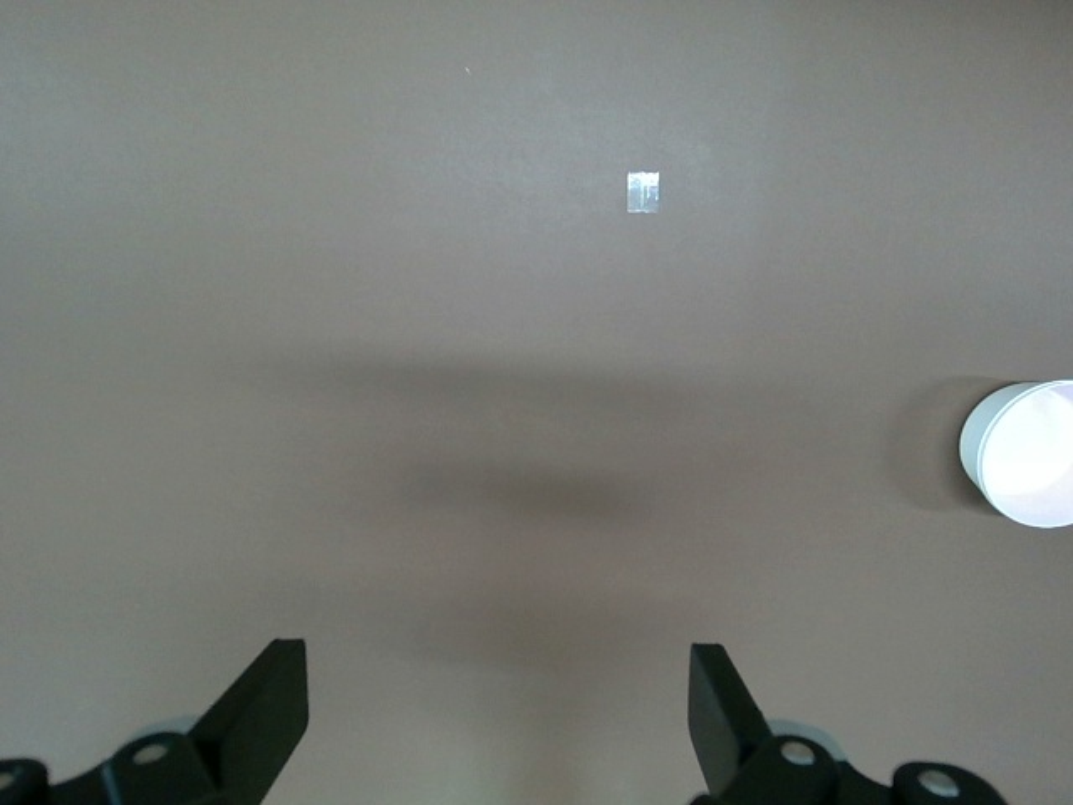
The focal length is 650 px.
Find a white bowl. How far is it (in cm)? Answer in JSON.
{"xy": [1023, 453], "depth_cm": 52.9}
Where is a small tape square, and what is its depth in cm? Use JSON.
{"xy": [642, 192], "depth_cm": 50.2}
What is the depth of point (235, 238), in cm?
51.7
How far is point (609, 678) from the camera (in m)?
0.61
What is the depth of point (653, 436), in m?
0.55
